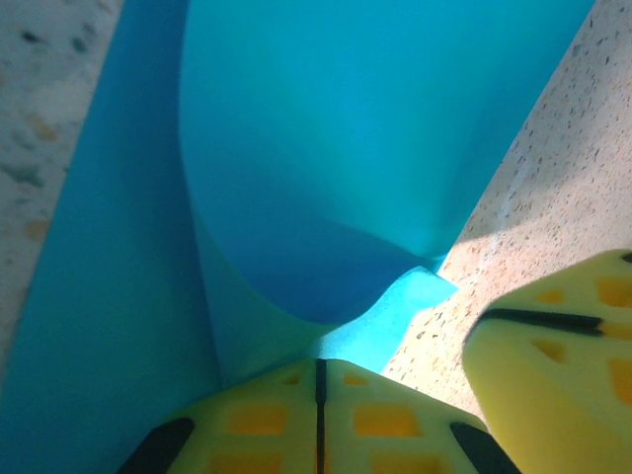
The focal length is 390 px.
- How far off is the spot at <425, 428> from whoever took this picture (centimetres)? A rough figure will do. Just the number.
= 6
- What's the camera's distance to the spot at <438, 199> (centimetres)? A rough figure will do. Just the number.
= 9
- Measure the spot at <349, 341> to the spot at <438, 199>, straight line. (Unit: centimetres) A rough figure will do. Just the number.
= 4
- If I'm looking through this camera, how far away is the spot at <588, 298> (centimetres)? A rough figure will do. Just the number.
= 8
